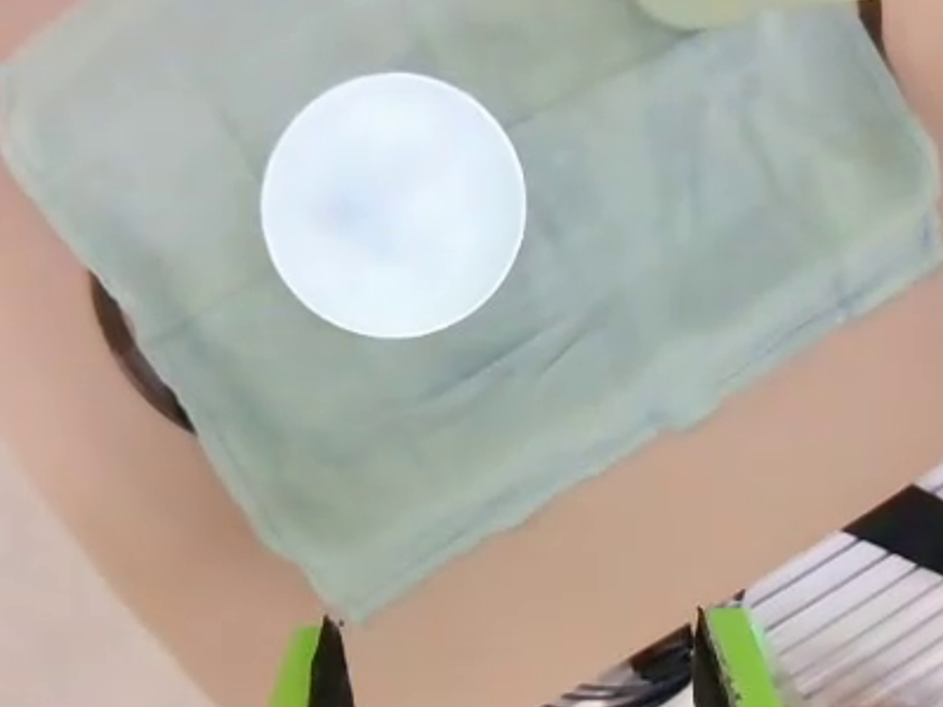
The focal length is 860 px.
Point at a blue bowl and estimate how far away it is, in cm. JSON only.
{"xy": [392, 203], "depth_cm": 35.6}
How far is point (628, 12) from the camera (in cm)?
39.0
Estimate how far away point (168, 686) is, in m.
1.40
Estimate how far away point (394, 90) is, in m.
0.34
